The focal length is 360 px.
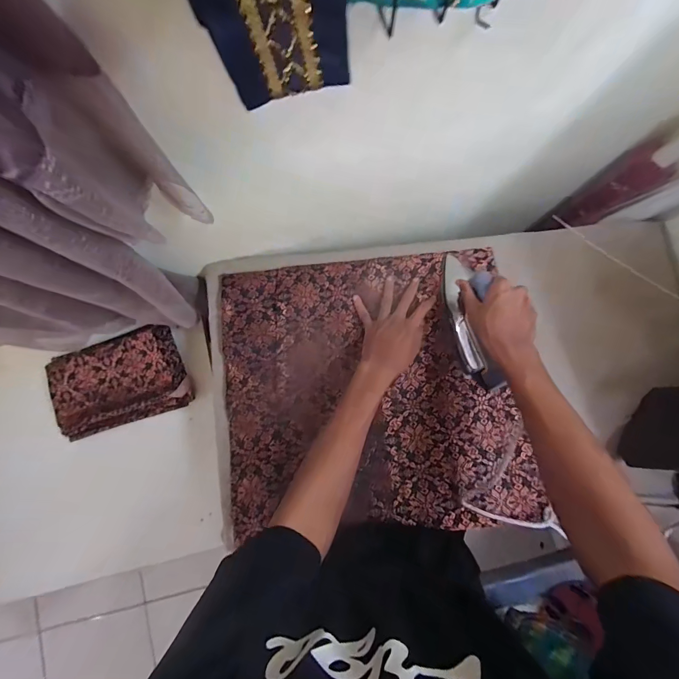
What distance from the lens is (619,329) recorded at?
61.8cm

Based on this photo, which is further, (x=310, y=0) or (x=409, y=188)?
(x=409, y=188)

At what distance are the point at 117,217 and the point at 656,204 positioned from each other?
0.81 m

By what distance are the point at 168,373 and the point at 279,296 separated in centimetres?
29.9

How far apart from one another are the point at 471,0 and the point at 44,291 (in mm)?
569

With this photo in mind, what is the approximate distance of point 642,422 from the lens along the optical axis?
66.5 cm

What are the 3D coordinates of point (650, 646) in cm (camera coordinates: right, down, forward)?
(19.1, 18.9, 21.9)

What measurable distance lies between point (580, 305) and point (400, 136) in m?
0.44

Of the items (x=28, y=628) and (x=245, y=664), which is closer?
(x=245, y=664)

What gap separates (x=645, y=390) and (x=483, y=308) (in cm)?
35.1

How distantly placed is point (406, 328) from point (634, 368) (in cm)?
40.0

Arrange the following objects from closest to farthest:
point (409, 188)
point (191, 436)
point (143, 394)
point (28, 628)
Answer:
point (409, 188), point (143, 394), point (191, 436), point (28, 628)

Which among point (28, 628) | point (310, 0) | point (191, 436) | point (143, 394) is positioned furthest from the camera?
point (28, 628)

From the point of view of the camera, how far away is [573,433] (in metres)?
0.35

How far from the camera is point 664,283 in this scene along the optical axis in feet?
2.08

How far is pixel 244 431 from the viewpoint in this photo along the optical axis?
1.927 ft

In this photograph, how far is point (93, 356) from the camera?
2.405 ft

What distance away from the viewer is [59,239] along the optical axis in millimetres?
350

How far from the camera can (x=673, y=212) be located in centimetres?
60.2

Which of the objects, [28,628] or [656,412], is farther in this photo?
[28,628]

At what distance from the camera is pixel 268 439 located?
1.888 ft

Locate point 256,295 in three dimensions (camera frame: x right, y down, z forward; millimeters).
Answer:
(-144, -77, 621)

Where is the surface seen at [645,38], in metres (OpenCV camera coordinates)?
(0.343, -0.338, 0.400)
